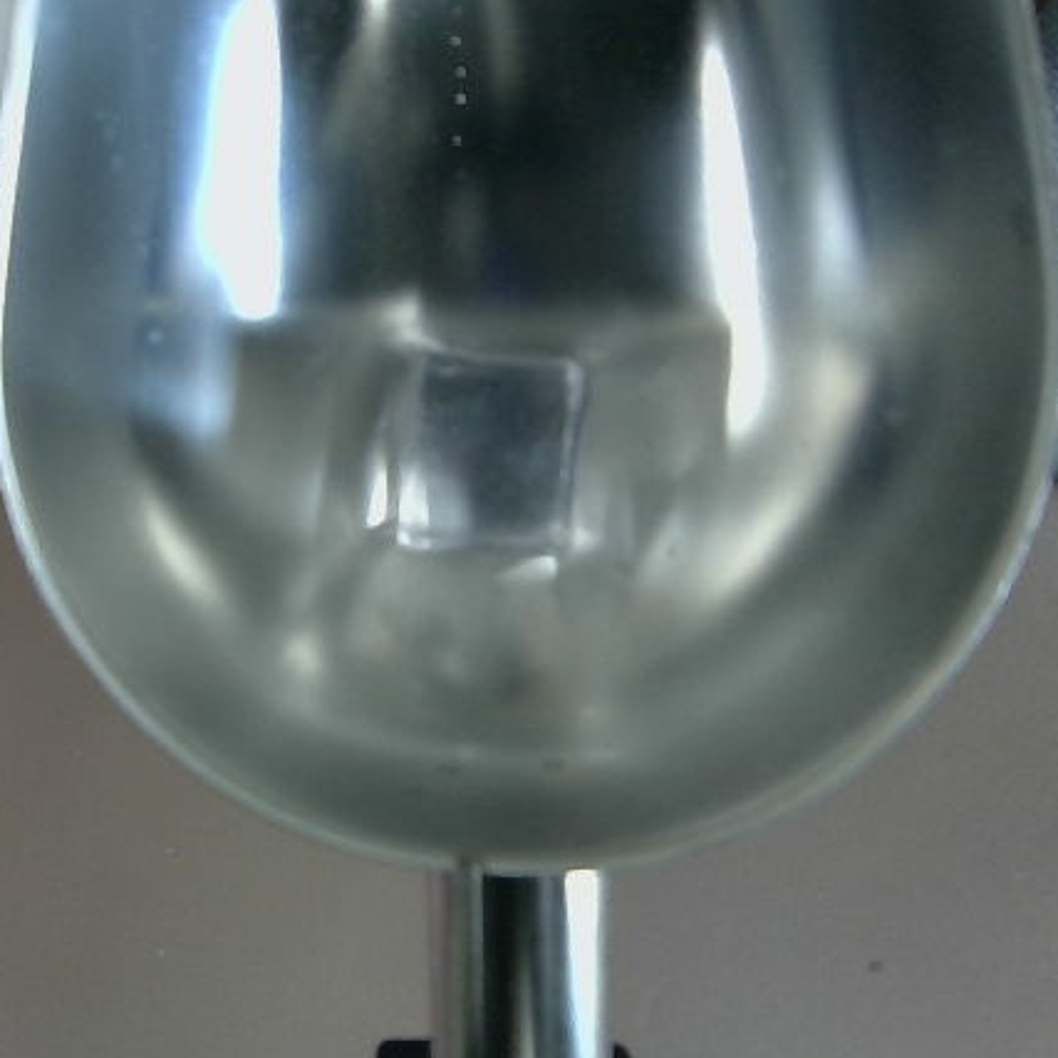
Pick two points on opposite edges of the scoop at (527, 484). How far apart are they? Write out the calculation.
Actual size ≈ 15.0 cm
Opposite edges: (3, 484), (1044, 484)
Apparent size = 1044 - 3 = 1041 px
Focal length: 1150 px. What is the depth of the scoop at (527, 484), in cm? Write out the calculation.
Depth = focal length * actual size / apparent size = 1150 * 15.0 / 1041 = 16.6 cm
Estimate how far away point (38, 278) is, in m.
0.16
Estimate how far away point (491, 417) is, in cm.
16.1
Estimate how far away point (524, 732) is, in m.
0.15
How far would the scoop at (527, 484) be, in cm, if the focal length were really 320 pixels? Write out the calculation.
Depth = focal length * actual size / apparent size = 320 * 15.0 / 1041 = 4.6 cm
